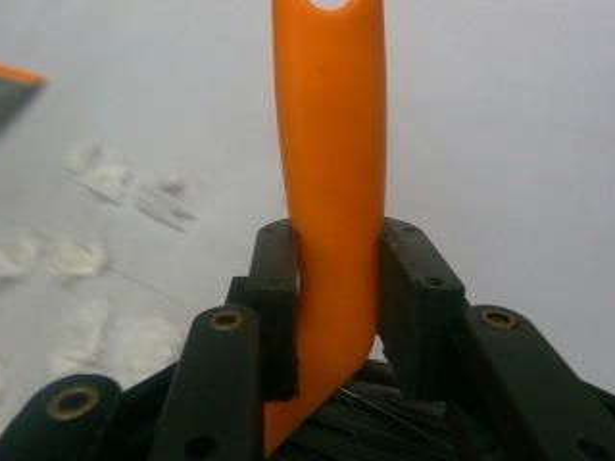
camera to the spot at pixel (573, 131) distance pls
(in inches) 9.1 inches
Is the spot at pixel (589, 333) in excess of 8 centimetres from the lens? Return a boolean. true
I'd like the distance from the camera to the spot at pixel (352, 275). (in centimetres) 9.5 centimetres
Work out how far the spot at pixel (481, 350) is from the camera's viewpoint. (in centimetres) 6.5 centimetres
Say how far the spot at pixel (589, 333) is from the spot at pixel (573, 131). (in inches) 4.4 inches
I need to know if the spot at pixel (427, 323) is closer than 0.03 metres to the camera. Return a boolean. false
